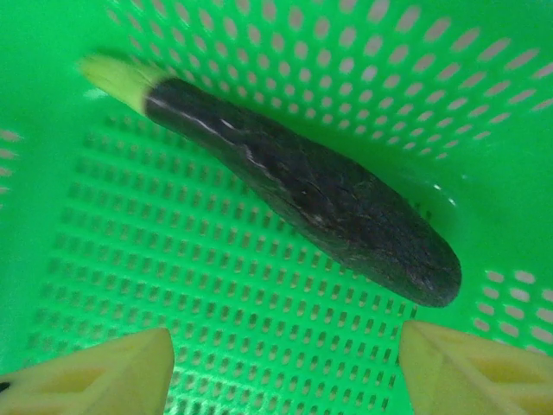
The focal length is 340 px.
If an object sitting exactly at the photo's centre swapped places with the green basket located at (173, 285), which way would that object move, left or right?
Answer: left
Hit the green basket located at (173, 285) sideways toward the nearest side edge of the frame. Which way is that, right or left?
Answer: left
